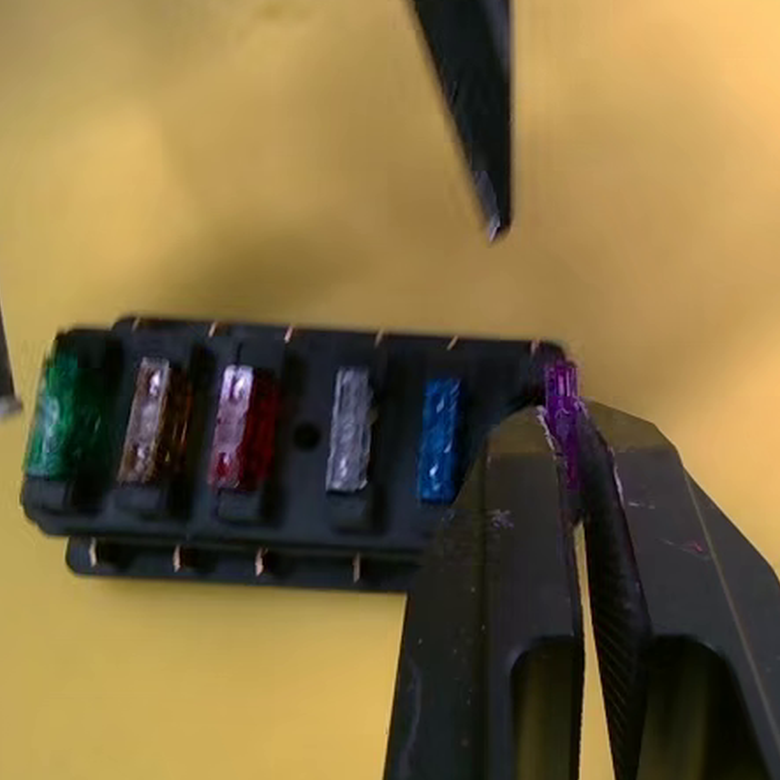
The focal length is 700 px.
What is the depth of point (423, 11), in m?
0.096
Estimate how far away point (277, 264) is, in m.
0.154
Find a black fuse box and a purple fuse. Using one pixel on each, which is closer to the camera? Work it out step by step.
Black fuse box: at (282, 530), depth ≈ 12.6 cm
Purple fuse: at (564, 404), depth ≈ 10.3 cm
Comparison: 10.3 < 12.6
Closer: purple fuse
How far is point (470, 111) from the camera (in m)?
0.097
